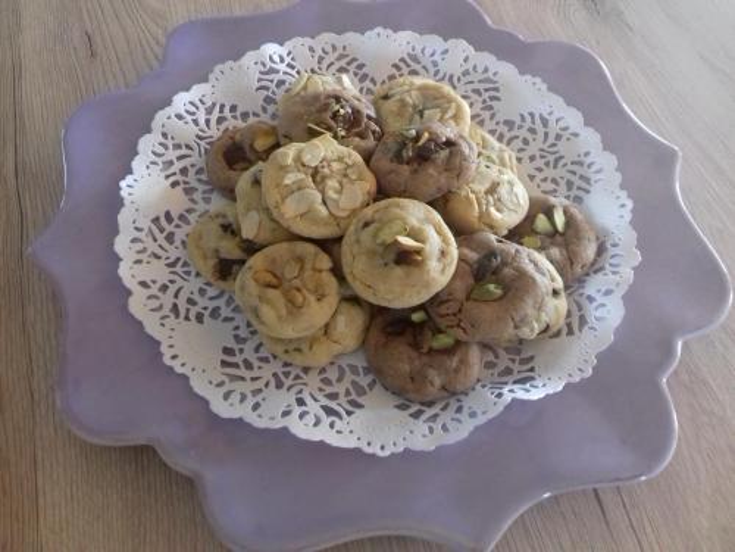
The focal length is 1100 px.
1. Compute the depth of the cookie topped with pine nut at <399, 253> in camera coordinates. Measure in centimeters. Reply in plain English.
49.1 centimetres, roughly.
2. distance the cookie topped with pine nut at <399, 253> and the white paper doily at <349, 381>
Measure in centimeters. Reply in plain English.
My estimate is 6.8 centimetres.
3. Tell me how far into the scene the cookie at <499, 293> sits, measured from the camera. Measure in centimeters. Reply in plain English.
Around 49.7 centimetres.
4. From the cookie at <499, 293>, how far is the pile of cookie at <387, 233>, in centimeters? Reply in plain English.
roughly 5.8 centimetres
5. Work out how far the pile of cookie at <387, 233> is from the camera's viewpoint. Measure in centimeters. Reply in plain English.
Around 49.5 centimetres.
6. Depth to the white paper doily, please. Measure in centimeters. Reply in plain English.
Maybe 51.4 centimetres.
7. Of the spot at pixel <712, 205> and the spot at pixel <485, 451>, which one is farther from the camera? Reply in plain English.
Probably the spot at pixel <712, 205>.
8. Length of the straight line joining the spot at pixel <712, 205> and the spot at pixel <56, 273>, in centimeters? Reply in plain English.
Around 35.5 centimetres, point to point.
